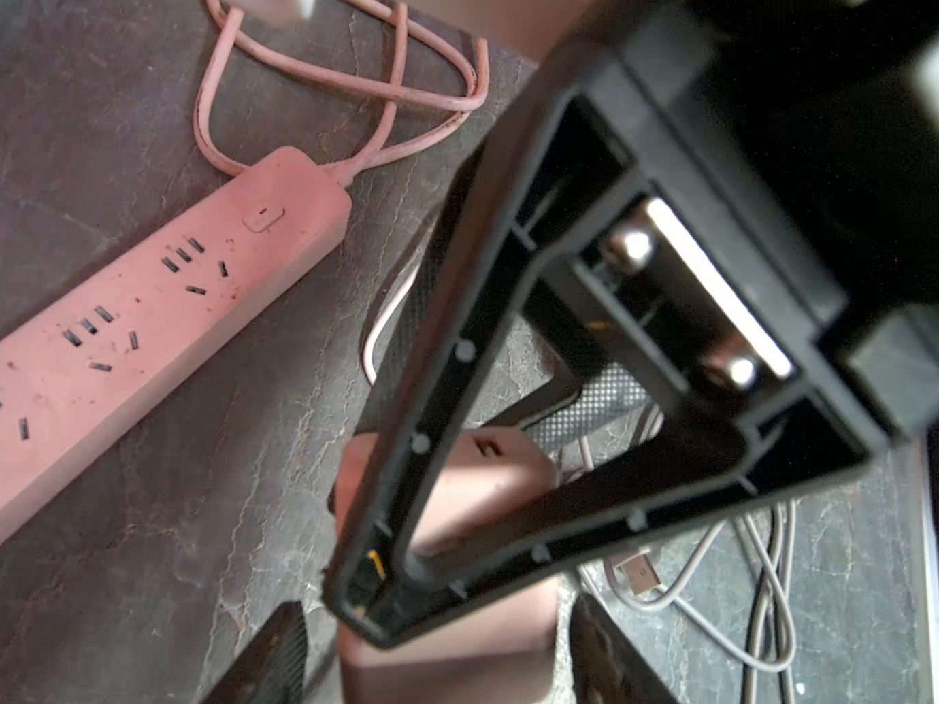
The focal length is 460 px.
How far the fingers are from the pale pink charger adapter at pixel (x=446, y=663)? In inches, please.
The pale pink charger adapter at pixel (x=446, y=663) is 0.6 inches away.

